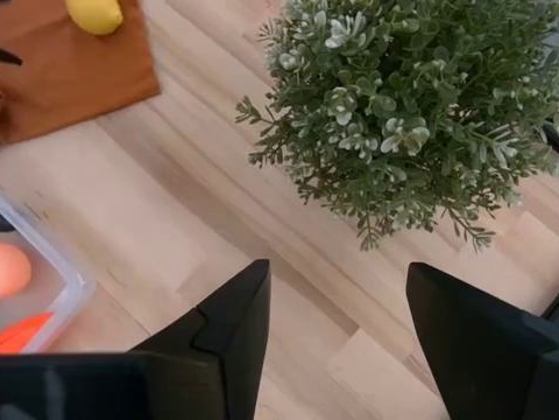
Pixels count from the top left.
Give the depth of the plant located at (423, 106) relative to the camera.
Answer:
It's about 0.18 meters away.
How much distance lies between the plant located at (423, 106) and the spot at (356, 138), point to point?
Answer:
My estimate is 0.04 meters.
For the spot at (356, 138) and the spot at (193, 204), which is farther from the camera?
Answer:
The spot at (193, 204), by depth.
